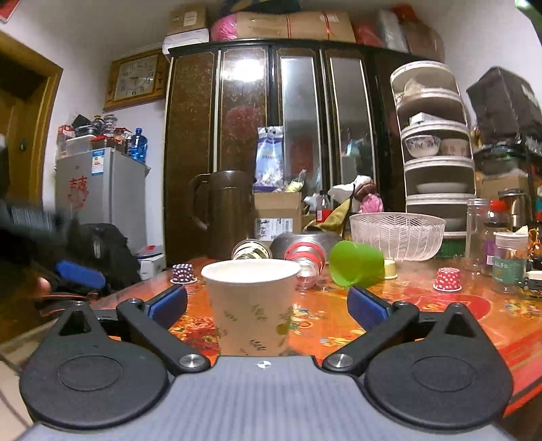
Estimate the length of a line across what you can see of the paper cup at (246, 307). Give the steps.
Real size ≈ 5.3 cm
Opposite edges: (211, 307), (292, 307)
Size in pixels = 292 - 211 = 81 px
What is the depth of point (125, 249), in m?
1.037
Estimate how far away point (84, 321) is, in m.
0.068
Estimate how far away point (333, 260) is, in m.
0.414
